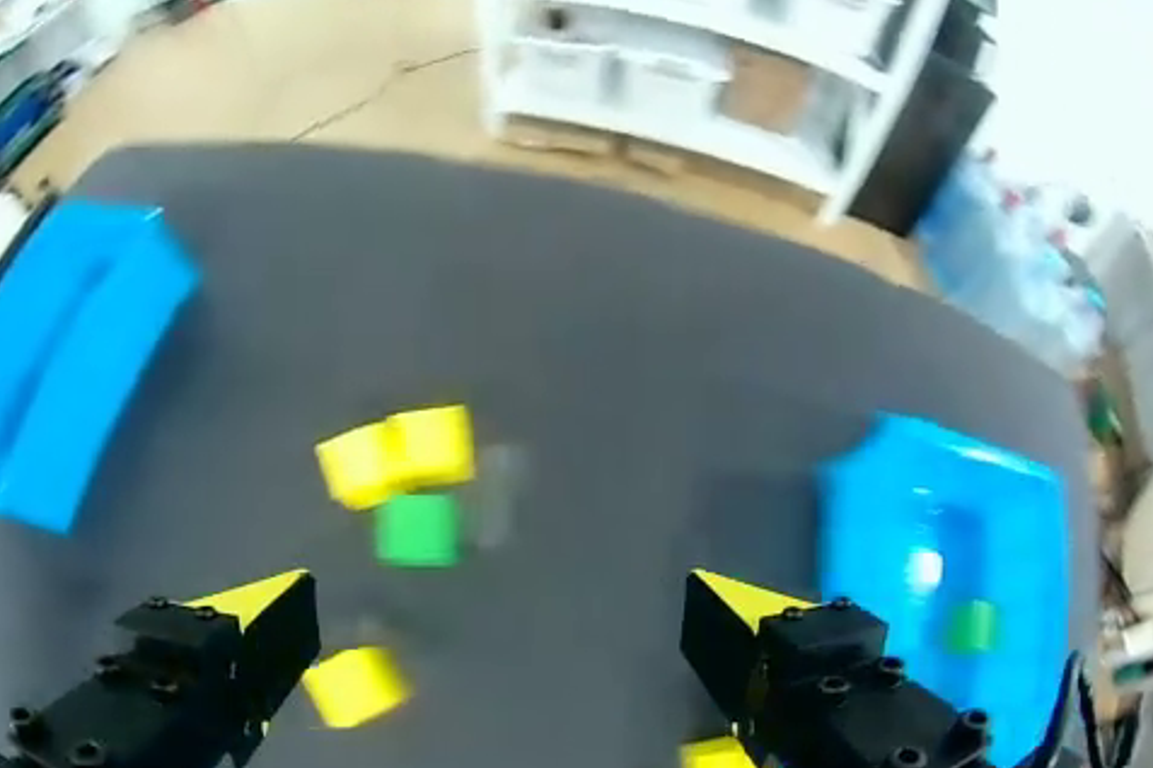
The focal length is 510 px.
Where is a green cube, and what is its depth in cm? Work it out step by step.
Pixel: (419, 530)
Endpoints: (416, 493), (416, 568)
Size in the image = 568 - 493 = 75 px
Actual size ~ 3.4 cm
Distance = focal length * actual size / size in the image = 510 * 3.4 / 75 = 23.1 cm
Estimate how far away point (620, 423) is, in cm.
27.3
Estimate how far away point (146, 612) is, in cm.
6.3
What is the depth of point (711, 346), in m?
0.29
